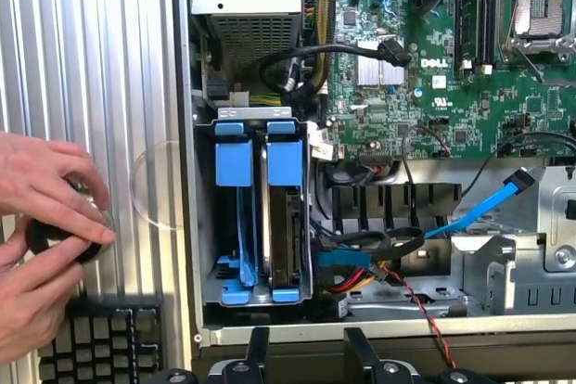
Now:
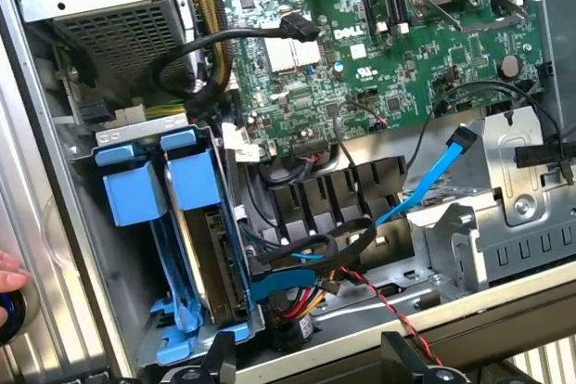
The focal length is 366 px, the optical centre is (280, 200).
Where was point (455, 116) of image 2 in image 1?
[517, 160]
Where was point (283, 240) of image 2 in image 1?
[337, 232]
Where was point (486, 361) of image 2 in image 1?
[495, 377]
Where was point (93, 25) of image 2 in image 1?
[236, 23]
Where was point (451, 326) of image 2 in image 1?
[471, 338]
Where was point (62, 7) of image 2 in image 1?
[220, 7]
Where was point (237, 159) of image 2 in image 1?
[313, 154]
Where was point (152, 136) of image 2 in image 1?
[260, 120]
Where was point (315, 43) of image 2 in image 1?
[403, 68]
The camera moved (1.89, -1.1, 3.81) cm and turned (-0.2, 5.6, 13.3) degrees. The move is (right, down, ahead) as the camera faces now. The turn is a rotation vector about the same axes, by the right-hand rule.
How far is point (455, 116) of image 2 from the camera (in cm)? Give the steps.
Match in image 1: (517, 160)
Lens distortion: small
Without the rotation = (517, 160) rotated by (0.2, -5.6, -13.3) degrees = (455, 114)
Shift in y = 114 − 116 = -2 px, too small to triangulate
Estimated depth ≈ 36.1 cm
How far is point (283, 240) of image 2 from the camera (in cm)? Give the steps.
Match in image 1: (337, 232)
Lens distortion: small
Without the rotation = (337, 232) rotated by (0.2, -5.6, -13.3) degrees = (307, 221)
Shift in x = 307 − 283 = 24 px
Pixels from centre = 307 − 280 = 27 px
Depth = (focal length × move right − pixels from centre × move ahead) ÷ shift = (366 × 1.89 − 27 × 3.81) ÷ 24 = (691.74 − 102.87) ÷ 24 = 588.87 ÷ 24 = 24.5 cm
